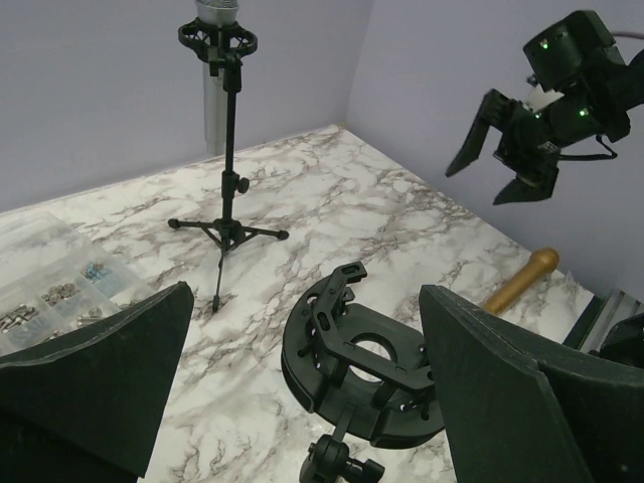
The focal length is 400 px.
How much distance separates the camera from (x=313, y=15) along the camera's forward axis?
0.801 meters

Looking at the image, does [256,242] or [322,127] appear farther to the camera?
[322,127]

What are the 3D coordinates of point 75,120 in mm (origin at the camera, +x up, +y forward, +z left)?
(196, 606, 387)

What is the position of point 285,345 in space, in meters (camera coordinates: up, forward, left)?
(-0.055, 0.217, 0.022)

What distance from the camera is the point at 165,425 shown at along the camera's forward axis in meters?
0.432

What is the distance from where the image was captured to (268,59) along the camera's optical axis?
79.0 cm

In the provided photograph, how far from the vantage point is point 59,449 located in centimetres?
7.5

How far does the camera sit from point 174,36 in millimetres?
634

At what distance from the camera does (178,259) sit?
61.0cm

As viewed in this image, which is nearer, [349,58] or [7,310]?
[7,310]

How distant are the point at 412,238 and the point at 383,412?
584 millimetres

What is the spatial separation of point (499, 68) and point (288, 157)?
1.528 ft

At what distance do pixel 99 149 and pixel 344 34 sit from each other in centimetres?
58.3

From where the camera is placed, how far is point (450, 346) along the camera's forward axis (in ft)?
0.376

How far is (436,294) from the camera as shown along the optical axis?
0.130 m

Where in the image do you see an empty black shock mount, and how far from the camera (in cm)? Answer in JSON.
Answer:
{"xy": [371, 354], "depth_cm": 20.1}

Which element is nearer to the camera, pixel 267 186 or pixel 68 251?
pixel 68 251

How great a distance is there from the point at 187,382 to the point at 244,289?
6.40 inches
